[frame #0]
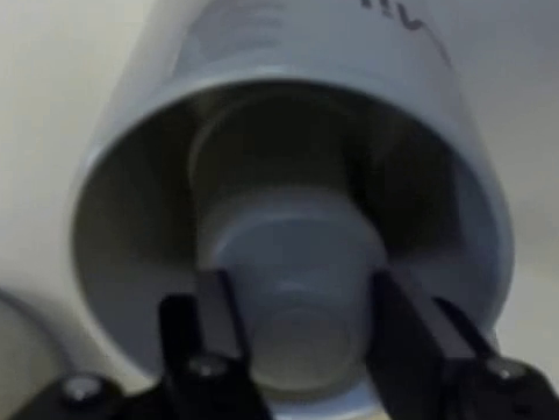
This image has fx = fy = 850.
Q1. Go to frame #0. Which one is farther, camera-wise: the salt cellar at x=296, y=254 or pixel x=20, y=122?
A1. Pixel x=20, y=122.

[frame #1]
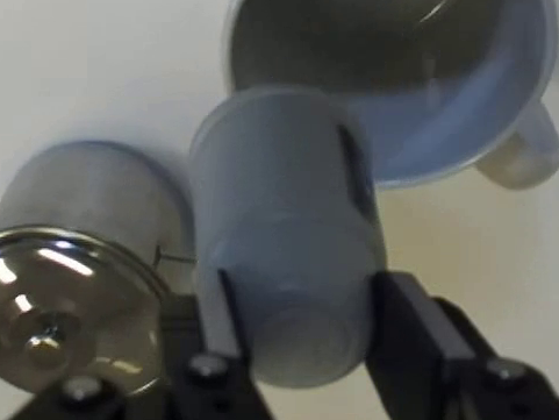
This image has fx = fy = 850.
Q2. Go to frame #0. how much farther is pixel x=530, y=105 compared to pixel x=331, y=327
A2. Around 8.2 centimetres deeper.

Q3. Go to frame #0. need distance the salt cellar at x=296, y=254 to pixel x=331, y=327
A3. That's roughly 1.6 centimetres.

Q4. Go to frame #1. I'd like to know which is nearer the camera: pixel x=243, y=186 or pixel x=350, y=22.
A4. It looks like pixel x=243, y=186 is nearer.

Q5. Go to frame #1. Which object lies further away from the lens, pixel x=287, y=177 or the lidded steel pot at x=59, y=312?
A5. The lidded steel pot at x=59, y=312 is the more distant one.

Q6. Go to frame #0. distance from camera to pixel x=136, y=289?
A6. The camera is 18.0 centimetres from pixel x=136, y=289.

